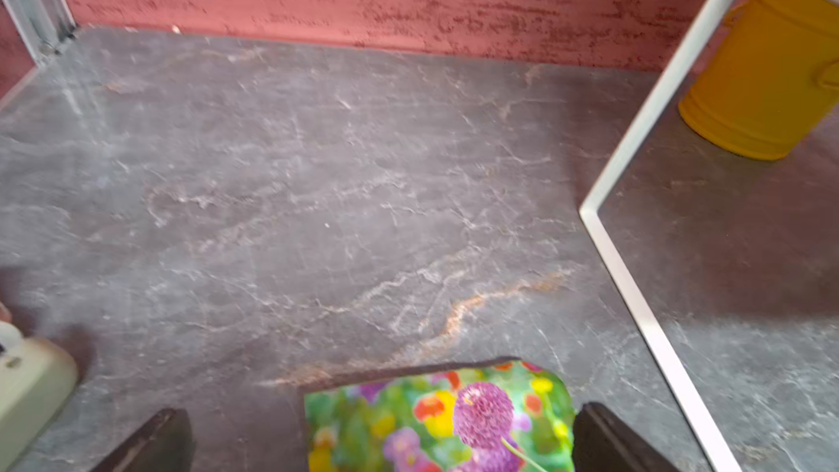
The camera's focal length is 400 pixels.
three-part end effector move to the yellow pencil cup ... Right 300 mm, up 49 mm and forward 236 mm.
